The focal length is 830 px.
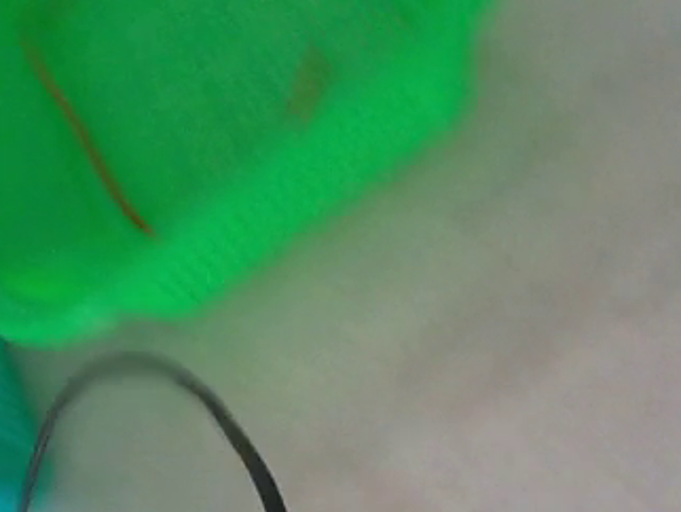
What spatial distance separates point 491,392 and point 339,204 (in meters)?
0.105

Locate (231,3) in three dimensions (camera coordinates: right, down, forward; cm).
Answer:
(-6.0, -13.8, 45.8)

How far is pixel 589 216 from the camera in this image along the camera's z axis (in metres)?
0.341

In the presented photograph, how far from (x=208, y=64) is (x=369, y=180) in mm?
136

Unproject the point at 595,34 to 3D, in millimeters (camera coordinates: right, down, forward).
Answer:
(109, -95, 369)

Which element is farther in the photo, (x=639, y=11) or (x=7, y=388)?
(x=7, y=388)

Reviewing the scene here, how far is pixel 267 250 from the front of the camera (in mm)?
366

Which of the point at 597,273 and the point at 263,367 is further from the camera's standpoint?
the point at 263,367

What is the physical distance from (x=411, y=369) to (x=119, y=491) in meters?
0.151

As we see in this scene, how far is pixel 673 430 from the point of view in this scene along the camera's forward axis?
0.986ft

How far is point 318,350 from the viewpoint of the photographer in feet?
1.202

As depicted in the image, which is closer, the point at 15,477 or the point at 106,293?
the point at 106,293

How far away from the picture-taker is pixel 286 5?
1.445 feet

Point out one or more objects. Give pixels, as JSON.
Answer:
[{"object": "arching black cable", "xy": [242, 443]}]

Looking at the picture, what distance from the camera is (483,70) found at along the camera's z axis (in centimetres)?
38.5

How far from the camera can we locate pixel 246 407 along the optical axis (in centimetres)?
37.0

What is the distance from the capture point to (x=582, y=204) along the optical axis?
13.55 inches

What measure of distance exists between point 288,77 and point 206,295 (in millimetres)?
125
